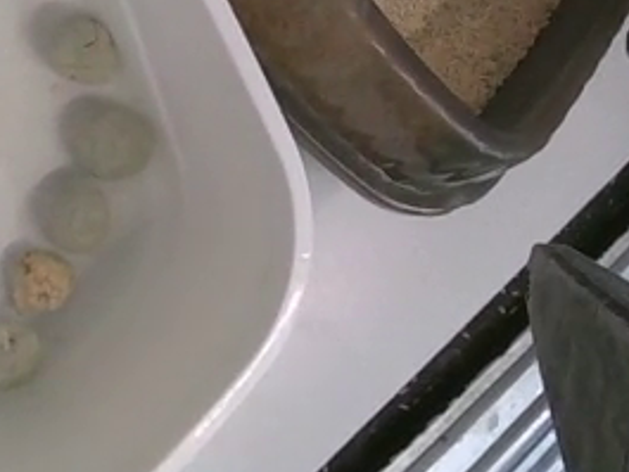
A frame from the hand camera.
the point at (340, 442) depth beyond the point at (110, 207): 3.4 in
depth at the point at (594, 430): 4.9 in
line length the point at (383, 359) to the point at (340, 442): 1.9 in
